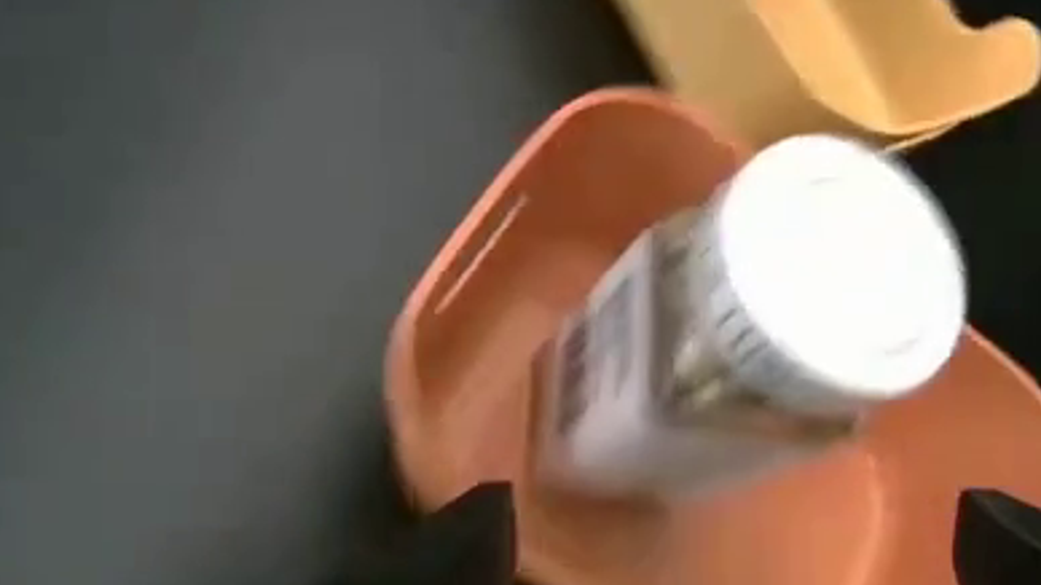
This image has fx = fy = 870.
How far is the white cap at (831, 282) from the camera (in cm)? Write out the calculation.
Physical size ≈ 4.1 cm
Opposite edges: (754, 156), (898, 392)
Size in pixels = sqrt((898 - 754)^2 + (392 - 156)^2) = 276 px
Distance from the camera = focal length * physical size / size in pixels = 870 * 4.1 / 276 = 12.9 cm
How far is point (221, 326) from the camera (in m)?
0.204
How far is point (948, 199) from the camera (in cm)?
32.8
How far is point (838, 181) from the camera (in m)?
0.135
